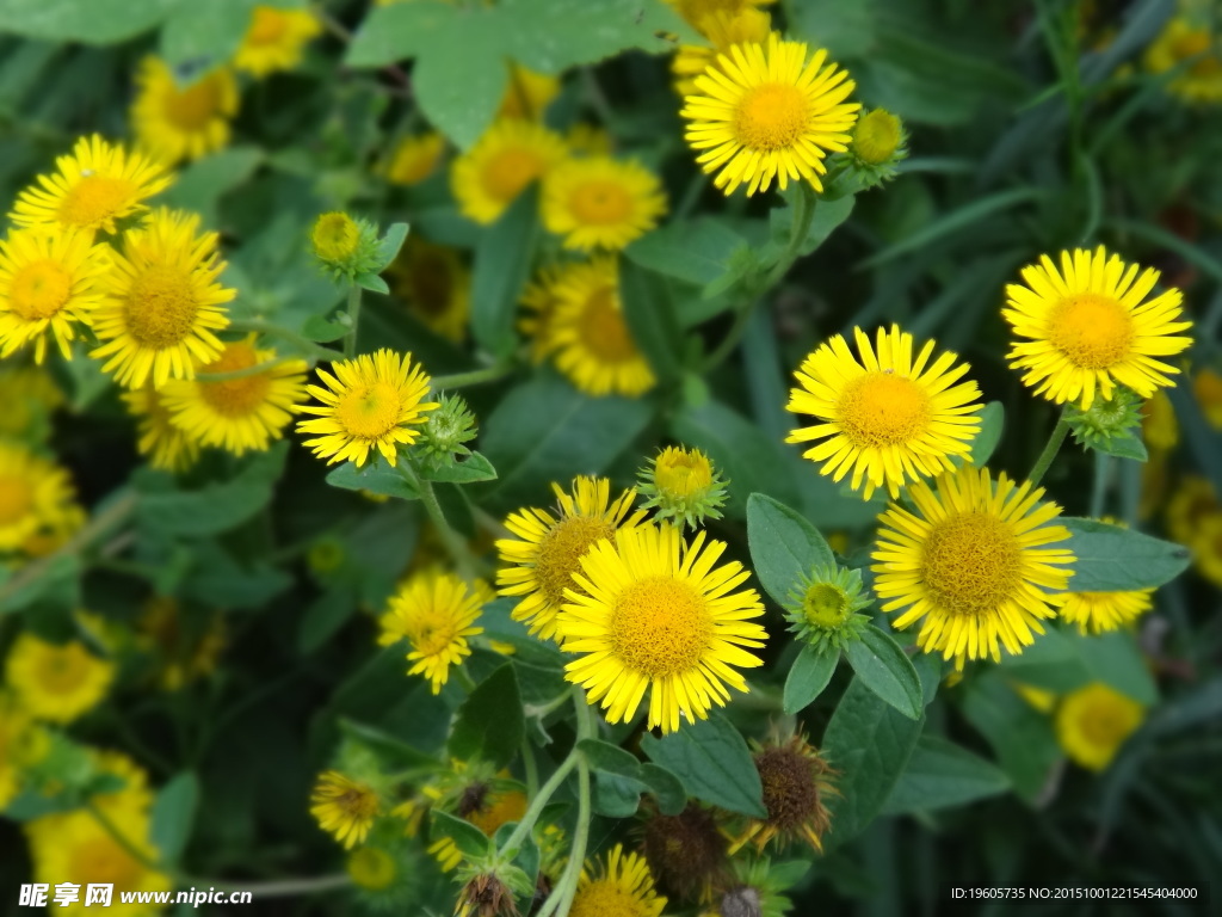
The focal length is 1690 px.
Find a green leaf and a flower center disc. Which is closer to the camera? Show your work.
Green leaf: pixel (504, 272), depth ≈ 35.6 cm
Flower center disc: pixel (660, 627), depth ≈ 26.0 cm
Depths: 26.0 < 35.6
Closer: flower center disc
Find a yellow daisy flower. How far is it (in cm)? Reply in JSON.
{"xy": [659, 625], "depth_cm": 26.0}
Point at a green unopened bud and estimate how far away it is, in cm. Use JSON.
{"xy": [682, 487], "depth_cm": 25.9}
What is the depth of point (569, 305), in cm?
35.9
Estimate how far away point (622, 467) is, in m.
0.352
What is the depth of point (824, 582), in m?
0.258
